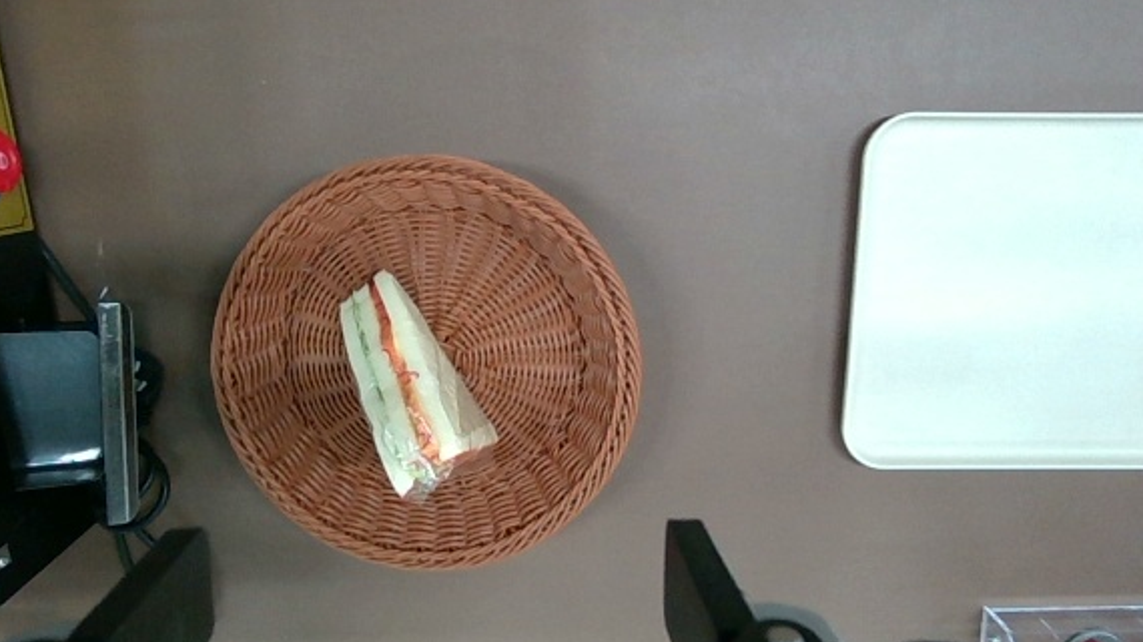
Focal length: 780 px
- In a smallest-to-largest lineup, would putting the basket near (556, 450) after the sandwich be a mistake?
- no
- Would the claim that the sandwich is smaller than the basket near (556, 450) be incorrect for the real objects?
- no
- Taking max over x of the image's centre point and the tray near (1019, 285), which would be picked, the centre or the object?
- the object
